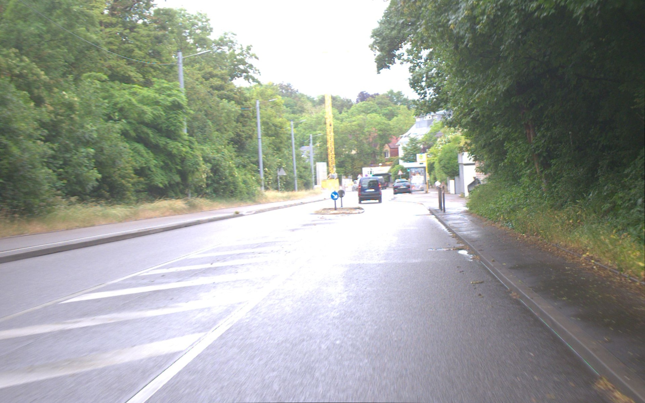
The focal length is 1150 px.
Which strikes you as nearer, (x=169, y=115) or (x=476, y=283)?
(x=476, y=283)

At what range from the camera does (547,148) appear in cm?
2876

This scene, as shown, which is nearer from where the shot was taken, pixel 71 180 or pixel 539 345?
pixel 539 345

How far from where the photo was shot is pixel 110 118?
5427cm

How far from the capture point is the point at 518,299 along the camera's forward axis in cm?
1478

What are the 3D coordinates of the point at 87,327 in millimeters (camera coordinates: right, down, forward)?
(-2399, 1331, 11849)

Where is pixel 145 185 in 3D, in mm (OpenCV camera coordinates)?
(-8240, -546, 54304)

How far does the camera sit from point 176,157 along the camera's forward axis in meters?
57.7

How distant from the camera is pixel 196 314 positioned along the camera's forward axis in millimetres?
13119

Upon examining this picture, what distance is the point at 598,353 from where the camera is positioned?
9.55 meters

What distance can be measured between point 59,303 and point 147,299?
3.78 feet

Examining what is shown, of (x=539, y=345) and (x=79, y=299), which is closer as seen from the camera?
(x=539, y=345)

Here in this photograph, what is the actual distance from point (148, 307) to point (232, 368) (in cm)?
462

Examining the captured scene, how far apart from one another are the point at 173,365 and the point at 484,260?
12.8 meters

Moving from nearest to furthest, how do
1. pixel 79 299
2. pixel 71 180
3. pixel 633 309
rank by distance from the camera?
pixel 633 309, pixel 79 299, pixel 71 180

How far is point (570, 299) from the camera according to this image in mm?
13668

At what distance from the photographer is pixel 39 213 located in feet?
126

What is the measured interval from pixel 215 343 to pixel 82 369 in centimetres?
185

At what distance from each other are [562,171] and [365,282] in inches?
506

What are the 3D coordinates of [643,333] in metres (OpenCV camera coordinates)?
(2.91, 1.22, 10.38)

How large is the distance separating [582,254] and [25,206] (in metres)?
22.4

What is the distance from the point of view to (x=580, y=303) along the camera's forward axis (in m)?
13.2

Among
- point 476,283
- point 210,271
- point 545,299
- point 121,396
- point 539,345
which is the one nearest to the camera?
point 121,396
